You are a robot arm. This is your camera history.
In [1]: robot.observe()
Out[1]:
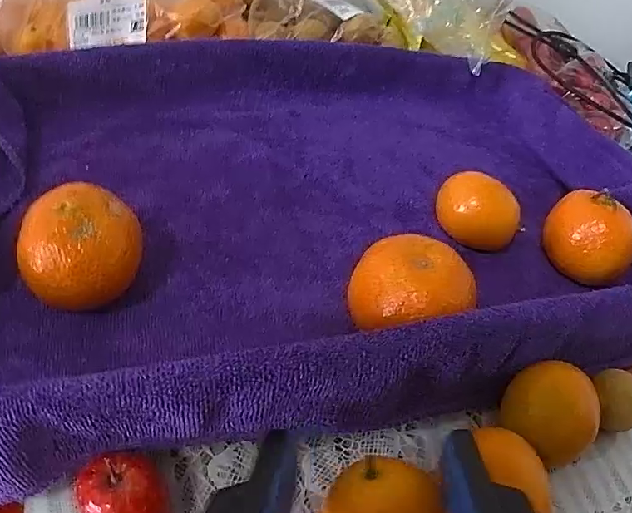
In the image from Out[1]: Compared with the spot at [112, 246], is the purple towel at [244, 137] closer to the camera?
No.

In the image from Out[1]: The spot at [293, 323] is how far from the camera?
169 mm.

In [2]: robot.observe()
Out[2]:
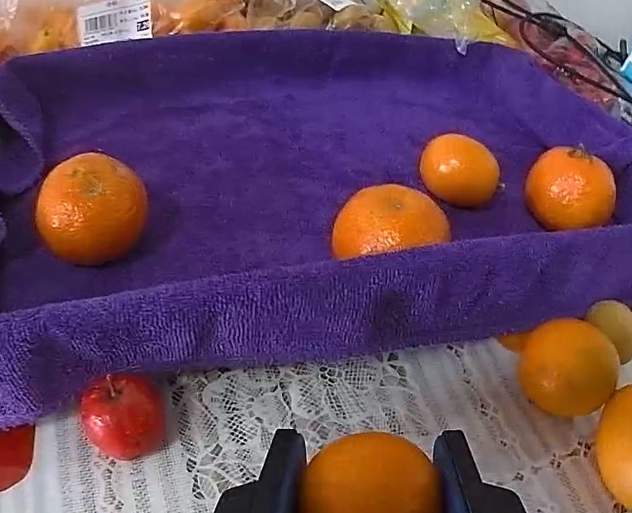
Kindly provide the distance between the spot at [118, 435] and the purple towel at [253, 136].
170 mm.

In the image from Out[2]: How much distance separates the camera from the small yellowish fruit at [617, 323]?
167 mm.

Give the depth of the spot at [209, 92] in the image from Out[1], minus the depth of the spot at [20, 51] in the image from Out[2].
-43 mm.

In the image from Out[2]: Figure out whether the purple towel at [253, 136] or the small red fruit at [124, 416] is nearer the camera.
The small red fruit.

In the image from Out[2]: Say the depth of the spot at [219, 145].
246 mm.

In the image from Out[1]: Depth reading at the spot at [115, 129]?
237 mm.

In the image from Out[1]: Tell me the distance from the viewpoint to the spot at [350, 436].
145 mm.

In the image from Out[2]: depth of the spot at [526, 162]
271 mm.

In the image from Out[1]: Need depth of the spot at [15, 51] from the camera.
283 mm.

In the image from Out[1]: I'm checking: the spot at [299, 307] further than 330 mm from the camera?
No.

